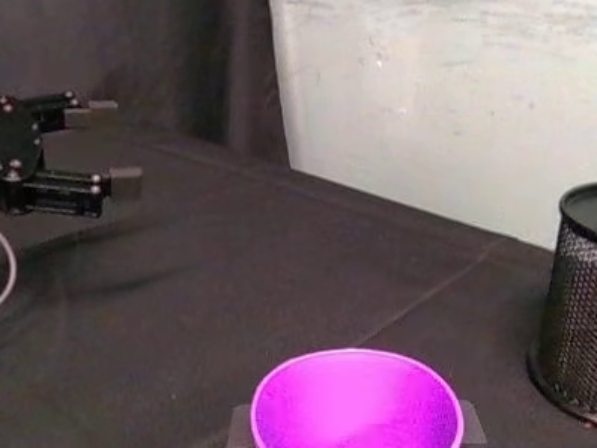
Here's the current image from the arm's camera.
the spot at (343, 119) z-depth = 96.7 cm.
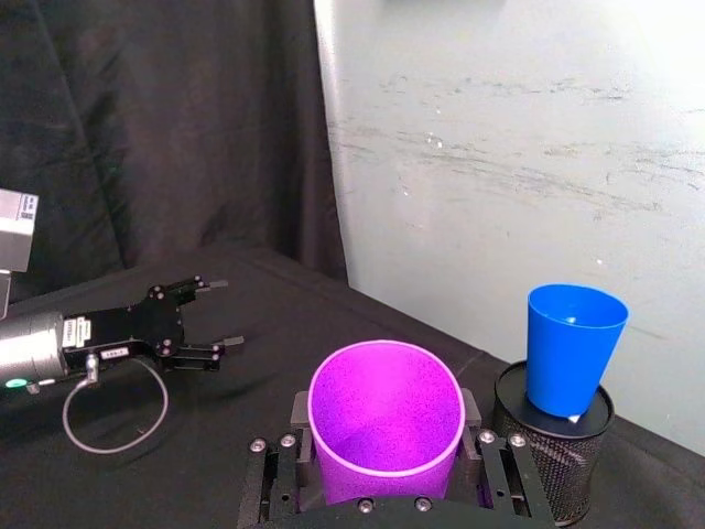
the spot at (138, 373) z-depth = 51.7 cm.
